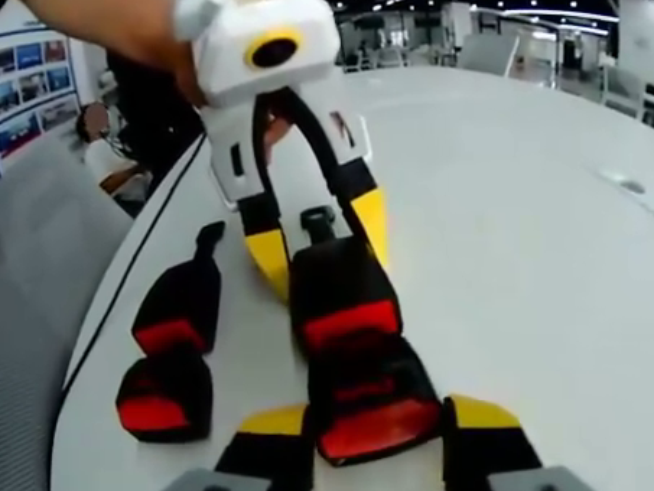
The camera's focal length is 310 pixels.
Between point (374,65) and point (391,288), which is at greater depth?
point (374,65)

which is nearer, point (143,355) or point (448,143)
point (143,355)

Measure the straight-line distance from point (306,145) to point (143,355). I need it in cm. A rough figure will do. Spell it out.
thirty-seven centimetres

